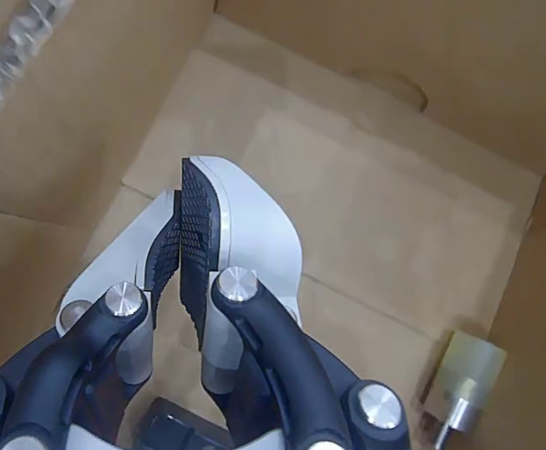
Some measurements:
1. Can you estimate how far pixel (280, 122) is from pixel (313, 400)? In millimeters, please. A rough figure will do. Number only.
175
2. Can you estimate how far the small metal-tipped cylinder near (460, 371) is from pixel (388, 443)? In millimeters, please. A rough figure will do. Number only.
172
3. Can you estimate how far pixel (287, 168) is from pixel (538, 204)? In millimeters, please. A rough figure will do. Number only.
145
